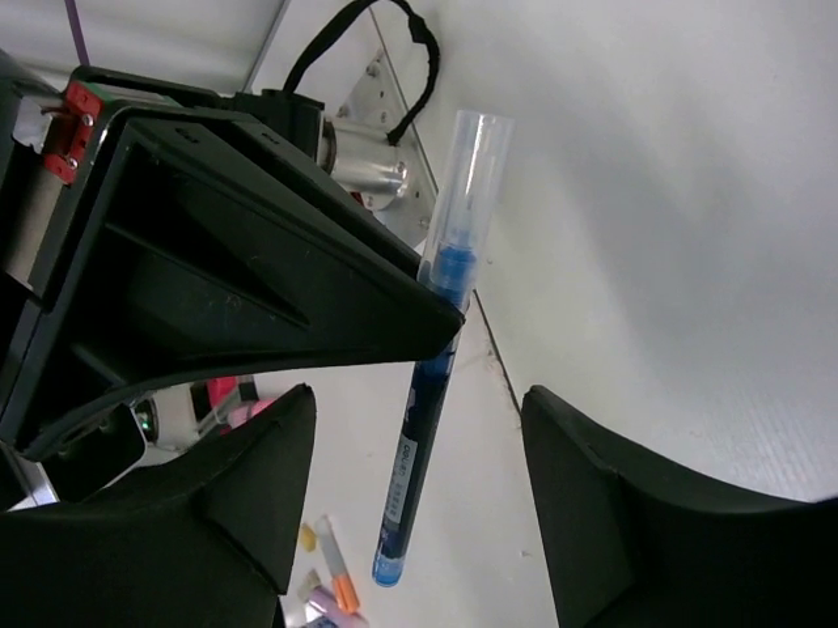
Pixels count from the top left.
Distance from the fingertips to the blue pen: 5.9 centimeters.
